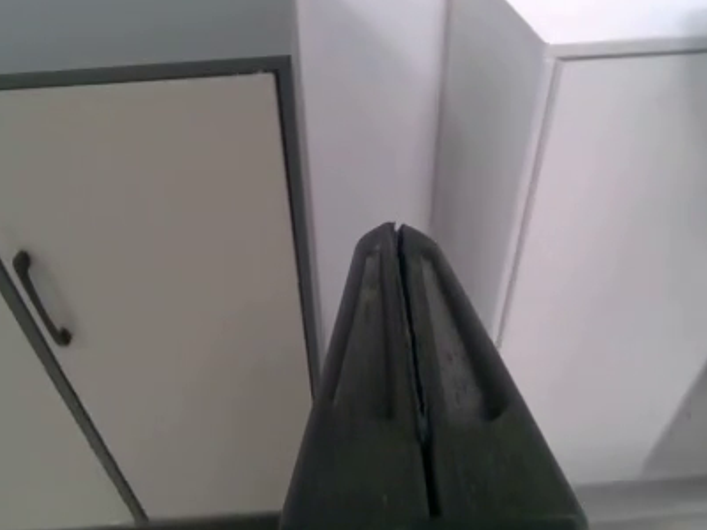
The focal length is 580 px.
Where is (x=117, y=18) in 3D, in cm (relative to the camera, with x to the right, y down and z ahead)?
(-17.2, -17.9, 42.4)

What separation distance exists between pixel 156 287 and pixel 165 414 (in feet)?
0.600

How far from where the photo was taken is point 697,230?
1.599ft

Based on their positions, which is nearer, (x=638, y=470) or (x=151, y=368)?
(x=151, y=368)

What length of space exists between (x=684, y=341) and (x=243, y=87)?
0.505 metres

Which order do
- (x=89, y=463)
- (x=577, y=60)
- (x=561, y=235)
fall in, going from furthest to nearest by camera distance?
(x=89, y=463) → (x=561, y=235) → (x=577, y=60)

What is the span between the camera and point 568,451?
2.406ft

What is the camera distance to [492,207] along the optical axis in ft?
1.687

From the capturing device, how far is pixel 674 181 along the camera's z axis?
0.447 metres

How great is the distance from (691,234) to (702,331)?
15.2cm

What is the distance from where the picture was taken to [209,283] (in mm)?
477

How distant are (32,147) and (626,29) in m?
0.398

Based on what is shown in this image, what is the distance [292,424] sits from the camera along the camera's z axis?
618mm

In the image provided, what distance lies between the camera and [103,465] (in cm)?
66.0

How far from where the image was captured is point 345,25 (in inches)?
24.48

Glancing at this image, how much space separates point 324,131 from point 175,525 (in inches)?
21.67

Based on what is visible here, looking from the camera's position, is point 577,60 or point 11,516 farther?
point 11,516

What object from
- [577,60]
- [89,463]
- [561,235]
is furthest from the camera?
[89,463]

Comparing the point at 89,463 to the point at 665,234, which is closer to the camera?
the point at 665,234

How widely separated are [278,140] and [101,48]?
0.421 feet

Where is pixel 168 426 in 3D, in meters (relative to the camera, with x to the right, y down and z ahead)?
(-0.196, 0.171, 0.612)

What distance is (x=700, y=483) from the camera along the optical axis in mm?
886

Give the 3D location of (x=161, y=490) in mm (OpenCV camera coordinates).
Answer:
(-235, 275, 706)
